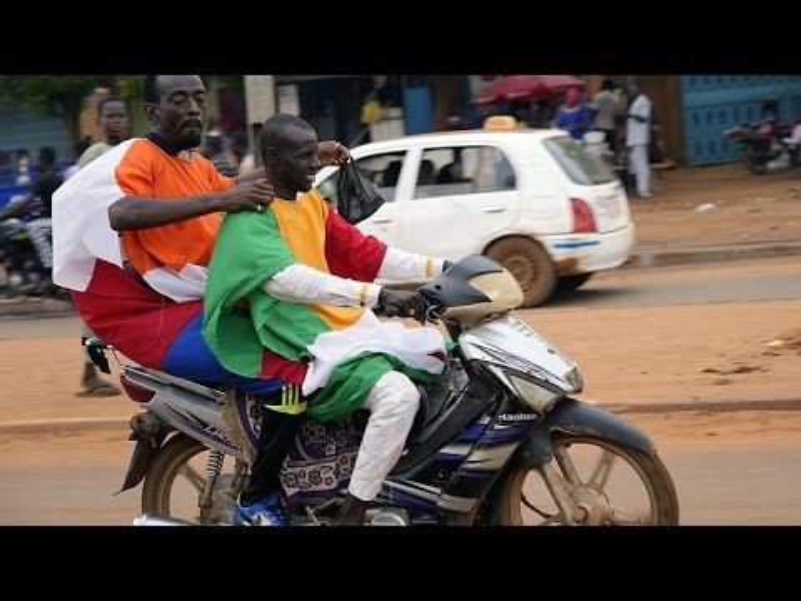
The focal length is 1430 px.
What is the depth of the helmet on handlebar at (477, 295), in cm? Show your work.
Edges: (430, 314), (511, 273)
Actual size ≈ 32.7 cm
Apparent size = √((511 − 430)² + (314 − 273)²) = 91 px
Depth = focal length × actual size ÷ apparent size = 1430 × 32.7 ÷ 91 = 513.9 cm
